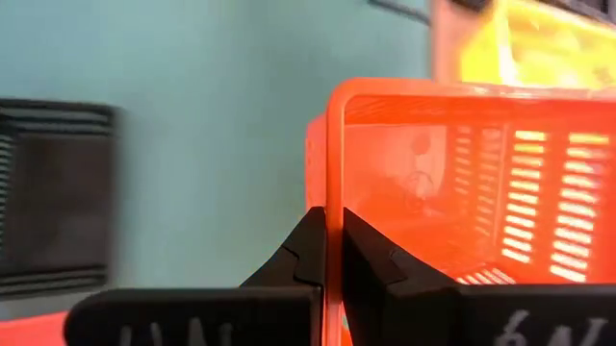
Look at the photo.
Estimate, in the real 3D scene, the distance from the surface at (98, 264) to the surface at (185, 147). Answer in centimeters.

Around 13.8 cm

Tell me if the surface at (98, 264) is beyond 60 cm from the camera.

No

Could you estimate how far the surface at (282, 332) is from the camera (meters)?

Around 0.036 m

